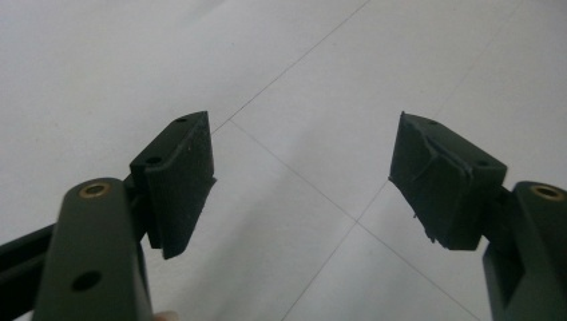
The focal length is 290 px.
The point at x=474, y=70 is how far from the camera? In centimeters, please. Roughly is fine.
20cm
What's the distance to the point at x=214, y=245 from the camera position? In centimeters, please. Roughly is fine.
14cm
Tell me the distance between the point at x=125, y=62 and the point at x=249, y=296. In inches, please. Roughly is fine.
6in
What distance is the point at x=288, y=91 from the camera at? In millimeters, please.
183mm
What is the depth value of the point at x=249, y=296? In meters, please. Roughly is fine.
0.13m
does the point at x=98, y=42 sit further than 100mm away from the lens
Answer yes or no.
yes
